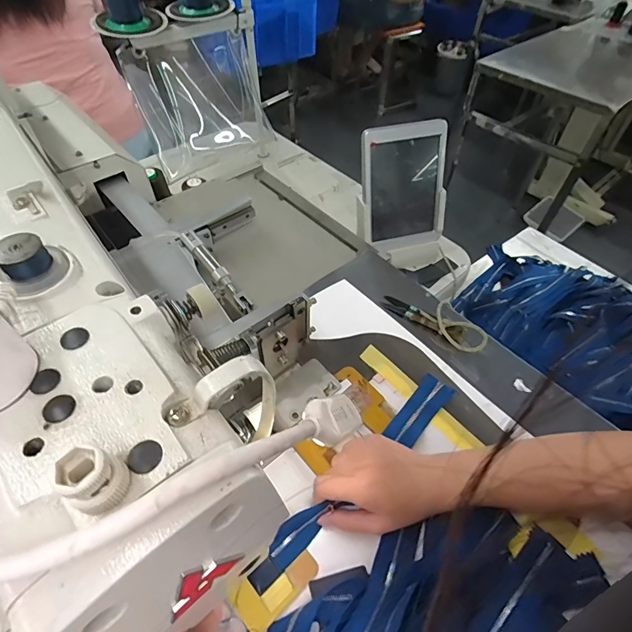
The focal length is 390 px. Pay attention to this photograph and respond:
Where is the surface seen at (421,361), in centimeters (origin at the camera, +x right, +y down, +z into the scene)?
(13.0, 5.6, 48.7)

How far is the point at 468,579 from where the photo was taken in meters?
0.346

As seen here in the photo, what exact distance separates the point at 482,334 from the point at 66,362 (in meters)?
0.452

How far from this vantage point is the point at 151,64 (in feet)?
2.426

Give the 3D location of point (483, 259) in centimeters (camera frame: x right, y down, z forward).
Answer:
(42.8, -14.3, 100.5)

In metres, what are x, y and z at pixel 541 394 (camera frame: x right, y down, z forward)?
(0.263, 0.092, 0.460)

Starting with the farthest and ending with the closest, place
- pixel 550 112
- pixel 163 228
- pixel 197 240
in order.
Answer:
pixel 550 112 > pixel 163 228 > pixel 197 240

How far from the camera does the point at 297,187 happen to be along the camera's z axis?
952 millimetres

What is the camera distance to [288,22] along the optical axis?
133.1 cm

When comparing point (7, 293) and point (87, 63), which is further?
point (87, 63)

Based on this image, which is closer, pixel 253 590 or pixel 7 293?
pixel 7 293

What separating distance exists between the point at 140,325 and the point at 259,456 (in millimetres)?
93

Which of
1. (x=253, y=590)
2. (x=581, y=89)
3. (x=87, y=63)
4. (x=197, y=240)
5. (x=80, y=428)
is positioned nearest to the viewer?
(x=80, y=428)

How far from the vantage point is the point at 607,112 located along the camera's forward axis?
124.9cm

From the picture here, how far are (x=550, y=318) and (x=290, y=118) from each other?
145.2cm

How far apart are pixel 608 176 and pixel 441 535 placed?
8.523ft

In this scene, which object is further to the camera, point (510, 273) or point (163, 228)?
point (510, 273)

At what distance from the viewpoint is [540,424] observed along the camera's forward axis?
0.440m

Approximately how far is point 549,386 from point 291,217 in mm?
456

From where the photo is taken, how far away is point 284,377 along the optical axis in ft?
1.495

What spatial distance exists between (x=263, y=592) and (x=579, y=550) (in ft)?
0.951

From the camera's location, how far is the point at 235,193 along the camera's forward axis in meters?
0.706

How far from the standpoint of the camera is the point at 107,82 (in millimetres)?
1118
